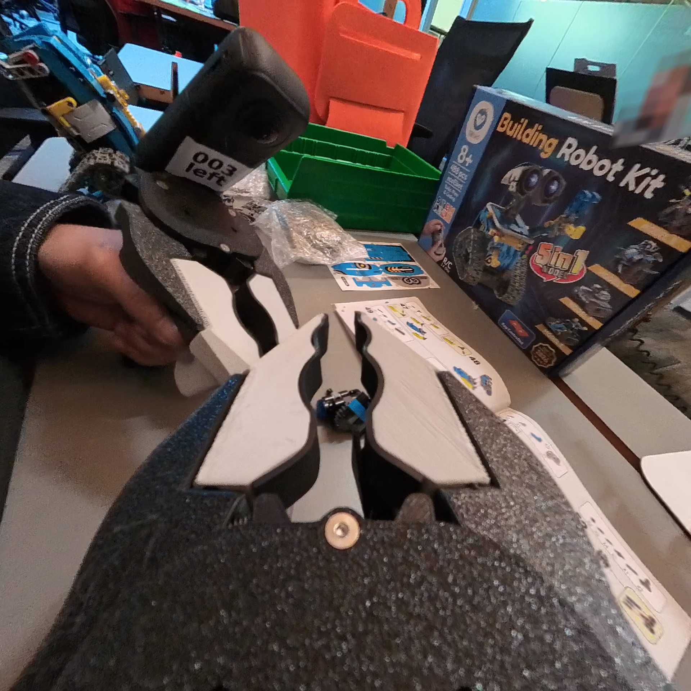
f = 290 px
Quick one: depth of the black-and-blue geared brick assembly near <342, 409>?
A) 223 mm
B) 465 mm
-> A
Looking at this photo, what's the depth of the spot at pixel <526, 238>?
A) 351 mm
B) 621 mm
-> A
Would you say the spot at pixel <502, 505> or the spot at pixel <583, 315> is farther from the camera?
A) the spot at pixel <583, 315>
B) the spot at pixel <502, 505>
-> A
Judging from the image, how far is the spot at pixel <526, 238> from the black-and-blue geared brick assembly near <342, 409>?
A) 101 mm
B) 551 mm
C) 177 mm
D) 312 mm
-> D
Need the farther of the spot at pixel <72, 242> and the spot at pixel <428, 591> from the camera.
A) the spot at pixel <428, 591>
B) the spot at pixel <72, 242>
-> B
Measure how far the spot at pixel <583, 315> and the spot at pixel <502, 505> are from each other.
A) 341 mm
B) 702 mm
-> A
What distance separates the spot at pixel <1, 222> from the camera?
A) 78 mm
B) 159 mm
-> B
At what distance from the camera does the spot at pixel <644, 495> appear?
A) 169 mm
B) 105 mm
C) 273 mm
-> C
